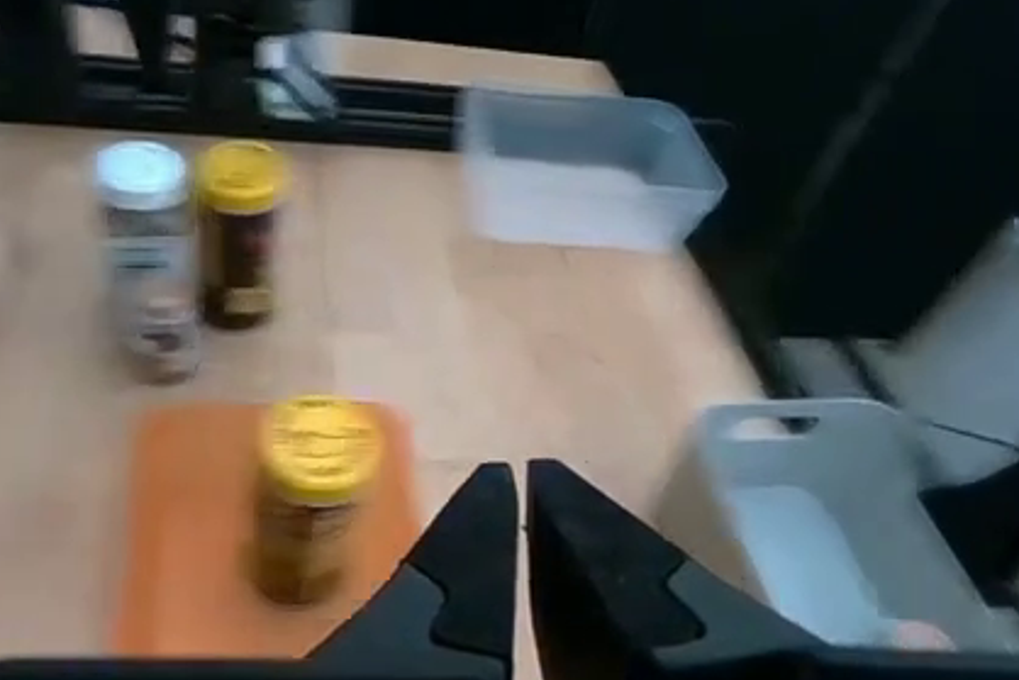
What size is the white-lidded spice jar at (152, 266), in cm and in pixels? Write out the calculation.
True size ≈ 13.1 cm
Opposite edges: (138, 142), (167, 382)
Apparent size = sqrt((167 - 138)^2 + (382 - 142)^2) = 242 px
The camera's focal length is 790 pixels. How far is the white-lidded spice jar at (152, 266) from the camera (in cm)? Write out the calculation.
Depth = focal length * true size / apparent size = 790 * 13.1 / 242 = 42.8 cm
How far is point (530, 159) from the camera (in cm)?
68.2
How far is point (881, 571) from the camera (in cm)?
44.6
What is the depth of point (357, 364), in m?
0.493
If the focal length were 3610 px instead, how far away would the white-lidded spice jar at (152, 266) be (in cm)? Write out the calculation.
Depth = focal length * true size / apparent size = 3610 * 13.1 / 242 = 195.4 cm
